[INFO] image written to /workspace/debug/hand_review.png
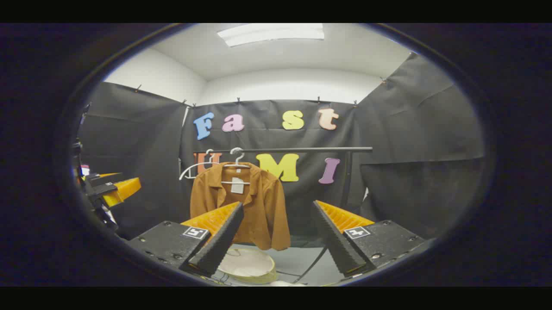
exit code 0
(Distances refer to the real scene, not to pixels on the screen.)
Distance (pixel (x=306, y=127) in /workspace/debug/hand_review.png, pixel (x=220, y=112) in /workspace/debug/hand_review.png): 32.0 in.
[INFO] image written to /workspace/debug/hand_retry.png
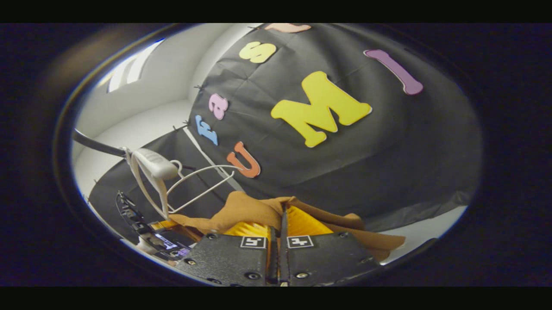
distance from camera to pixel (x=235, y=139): 28.7 in.
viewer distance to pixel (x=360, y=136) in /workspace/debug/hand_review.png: 37.1 in.
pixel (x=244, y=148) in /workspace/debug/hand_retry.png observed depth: 28.5 in.
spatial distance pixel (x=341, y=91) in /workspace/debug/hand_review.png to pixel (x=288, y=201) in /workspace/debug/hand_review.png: 56.4 in.
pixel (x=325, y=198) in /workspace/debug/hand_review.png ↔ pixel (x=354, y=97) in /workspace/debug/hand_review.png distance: 50.4 in.
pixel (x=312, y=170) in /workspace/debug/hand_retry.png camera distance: 24.7 in.
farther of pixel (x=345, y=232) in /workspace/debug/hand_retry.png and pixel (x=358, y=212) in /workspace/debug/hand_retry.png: Pixel (x=358, y=212) in /workspace/debug/hand_retry.png.
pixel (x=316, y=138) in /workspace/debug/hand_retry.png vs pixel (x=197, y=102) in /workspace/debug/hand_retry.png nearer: Pixel (x=316, y=138) in /workspace/debug/hand_retry.png.
